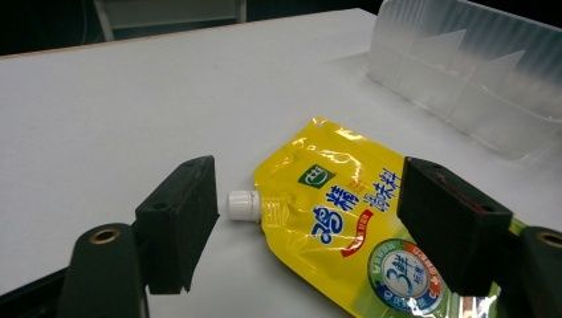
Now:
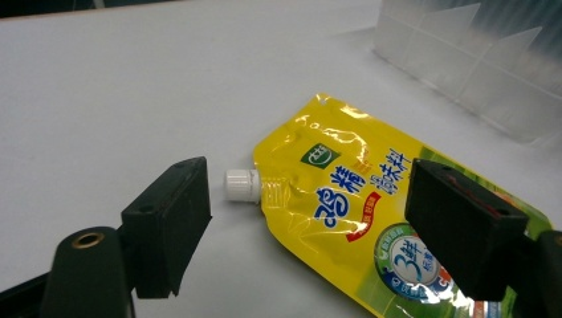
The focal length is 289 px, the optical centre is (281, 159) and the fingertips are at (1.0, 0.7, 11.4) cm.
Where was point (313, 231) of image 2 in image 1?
[310, 247]
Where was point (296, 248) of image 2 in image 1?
[294, 264]
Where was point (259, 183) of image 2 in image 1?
[259, 203]
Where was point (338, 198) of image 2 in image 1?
[333, 216]
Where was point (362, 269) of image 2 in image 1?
[356, 283]
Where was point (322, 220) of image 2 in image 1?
[319, 237]
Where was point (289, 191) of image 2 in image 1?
[287, 210]
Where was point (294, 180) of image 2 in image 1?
[292, 200]
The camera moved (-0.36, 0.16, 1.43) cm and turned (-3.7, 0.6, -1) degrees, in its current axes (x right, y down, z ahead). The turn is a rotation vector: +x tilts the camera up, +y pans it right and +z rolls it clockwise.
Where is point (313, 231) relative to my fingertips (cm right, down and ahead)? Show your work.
Same point in image 1: (310, 247)
Lens distortion: small
Without the rotation = (310, 247) rotated by (3.7, -0.6, 1) degrees = (305, 227)
Shift in x = 305 - 313 = -8 px, too small to triangulate
Depth ~ 16.9 cm
Right of the camera = (x - centre x) * depth / focal length = (313 - 281) * 16.9 / 289 = 1.9 cm
Down from the camera = (y - centre y) * depth / focal length = (231 - 159) * 16.9 / 289 = 4.2 cm
Offset = (right, down, depth) - fingertips = (1.9, 4.2, 16.9) - (1.0, 0.7, 11.4) = (0.9, 3.5, 5.5) cm
Would closing now pinch that exact spot? no
